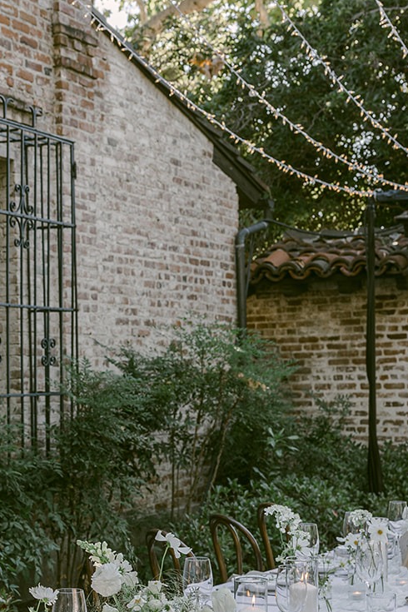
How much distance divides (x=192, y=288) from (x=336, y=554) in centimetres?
441

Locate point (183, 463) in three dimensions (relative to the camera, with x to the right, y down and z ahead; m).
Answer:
(-0.14, 1.09, 7.60)

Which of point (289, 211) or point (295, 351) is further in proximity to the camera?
point (289, 211)

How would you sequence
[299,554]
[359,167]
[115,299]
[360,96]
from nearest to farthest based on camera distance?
[299,554] → [115,299] → [359,167] → [360,96]

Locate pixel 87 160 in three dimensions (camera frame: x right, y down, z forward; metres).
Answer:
(-0.78, -0.95, 7.45)

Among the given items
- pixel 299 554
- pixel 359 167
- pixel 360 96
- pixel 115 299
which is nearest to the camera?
pixel 299 554

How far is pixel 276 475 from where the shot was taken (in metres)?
8.28

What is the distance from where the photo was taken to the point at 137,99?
26.6ft

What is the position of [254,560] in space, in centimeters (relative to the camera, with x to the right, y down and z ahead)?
(30, 149, 637)

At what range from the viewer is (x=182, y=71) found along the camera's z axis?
1559cm

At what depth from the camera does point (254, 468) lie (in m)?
8.11

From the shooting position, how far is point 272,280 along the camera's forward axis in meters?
9.88

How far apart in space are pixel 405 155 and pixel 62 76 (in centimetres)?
726

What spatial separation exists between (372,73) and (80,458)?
28.8 feet

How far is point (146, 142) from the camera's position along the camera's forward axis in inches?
320

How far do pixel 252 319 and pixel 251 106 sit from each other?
16.6 ft

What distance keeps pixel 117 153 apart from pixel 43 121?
77 cm

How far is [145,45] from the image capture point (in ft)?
48.7

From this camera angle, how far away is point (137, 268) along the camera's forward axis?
25.9ft

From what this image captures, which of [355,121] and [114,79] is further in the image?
[355,121]

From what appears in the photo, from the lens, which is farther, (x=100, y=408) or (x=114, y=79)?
(x=114, y=79)

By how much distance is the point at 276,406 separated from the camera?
8.33m

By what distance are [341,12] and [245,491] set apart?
7531mm
